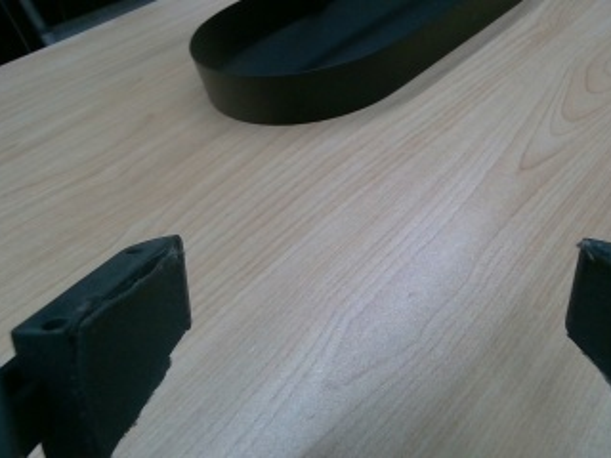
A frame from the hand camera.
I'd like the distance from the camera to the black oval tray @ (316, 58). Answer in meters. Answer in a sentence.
The black oval tray @ (316, 58) is at a depth of 0.295 meters.
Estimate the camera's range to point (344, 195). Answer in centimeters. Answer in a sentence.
Seen from the camera, point (344, 195) lies at a depth of 19.4 centimeters.
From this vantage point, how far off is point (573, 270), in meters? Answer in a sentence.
The camera sees point (573, 270) at a depth of 0.141 meters.
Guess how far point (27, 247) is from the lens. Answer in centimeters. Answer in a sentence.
Point (27, 247) is at a depth of 21.6 centimeters.
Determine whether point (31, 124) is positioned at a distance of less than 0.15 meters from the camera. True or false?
false
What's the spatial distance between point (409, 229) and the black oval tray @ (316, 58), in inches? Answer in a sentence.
The Euclidean distance from point (409, 229) to the black oval tray @ (316, 58) measures 7.0 inches.
